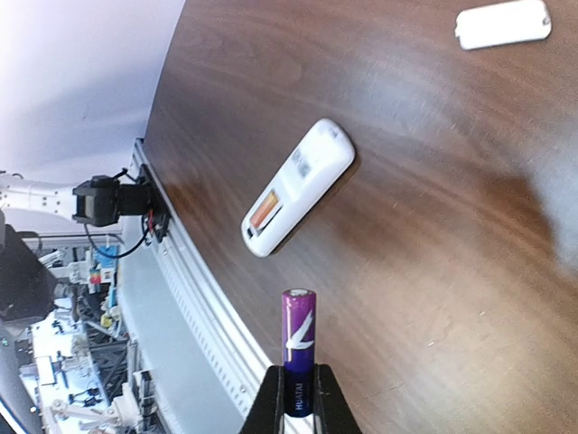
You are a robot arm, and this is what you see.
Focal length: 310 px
- Checking: how far is the orange-red battery at pixel (265, 210) from pixel (423, 83)?
- Looks like 16.8 cm.
- Checking: how far is pixel (466, 356) from the slim purple cylindrical battery at pixel (299, 348)?
- Looks like 14.4 cm.
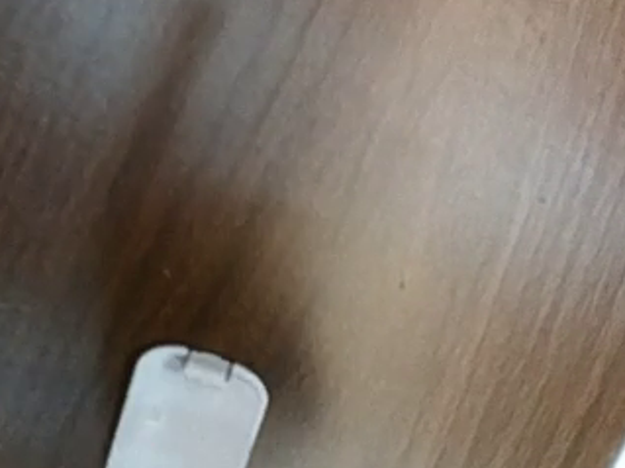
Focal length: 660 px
- Checking: how far is pixel (394, 312) from pixel (414, 288)?
- Looks like 0.6 cm.
- Checking: how far is pixel (251, 386) from pixel (594, 30)?
- Looks like 11.0 cm.
